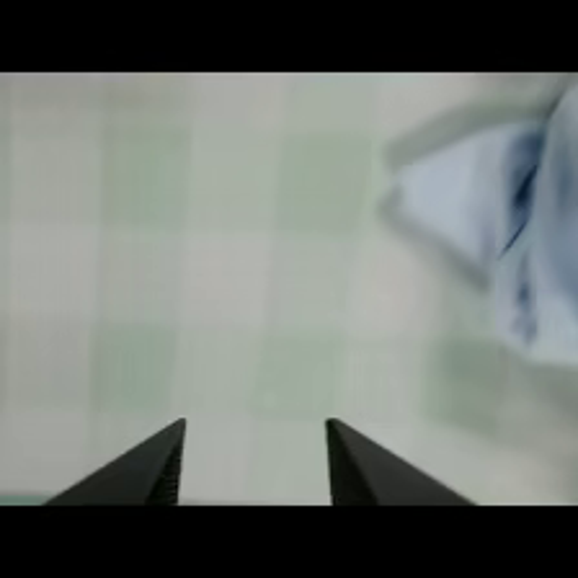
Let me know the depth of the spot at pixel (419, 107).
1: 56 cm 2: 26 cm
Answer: 2
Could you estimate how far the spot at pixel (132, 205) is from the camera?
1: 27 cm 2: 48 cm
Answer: 1
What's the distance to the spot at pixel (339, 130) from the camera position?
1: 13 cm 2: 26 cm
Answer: 2
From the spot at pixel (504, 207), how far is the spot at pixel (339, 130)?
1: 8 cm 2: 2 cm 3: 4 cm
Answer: 1
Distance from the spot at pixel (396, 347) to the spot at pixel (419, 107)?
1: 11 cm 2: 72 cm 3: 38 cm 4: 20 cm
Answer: 1
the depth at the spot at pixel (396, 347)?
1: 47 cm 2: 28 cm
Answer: 2
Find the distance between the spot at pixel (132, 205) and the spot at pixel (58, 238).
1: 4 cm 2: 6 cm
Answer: 1
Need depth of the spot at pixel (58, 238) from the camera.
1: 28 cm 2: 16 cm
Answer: 1
